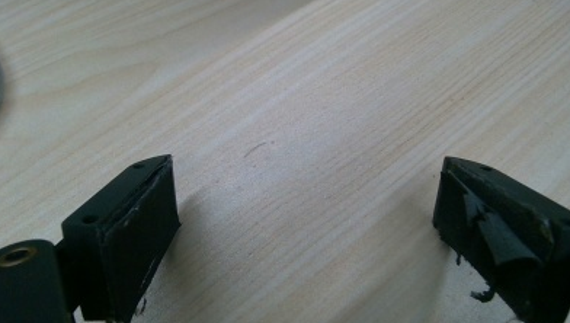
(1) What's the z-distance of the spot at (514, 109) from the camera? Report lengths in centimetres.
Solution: Around 12.2 cm
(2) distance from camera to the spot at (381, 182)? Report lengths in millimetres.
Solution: Around 108 mm
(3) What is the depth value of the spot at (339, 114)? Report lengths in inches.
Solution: Around 4.8 in
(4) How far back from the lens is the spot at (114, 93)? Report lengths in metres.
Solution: Around 0.124 m
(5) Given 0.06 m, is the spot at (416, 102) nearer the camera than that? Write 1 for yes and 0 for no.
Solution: 0
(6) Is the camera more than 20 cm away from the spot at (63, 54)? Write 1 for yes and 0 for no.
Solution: 0
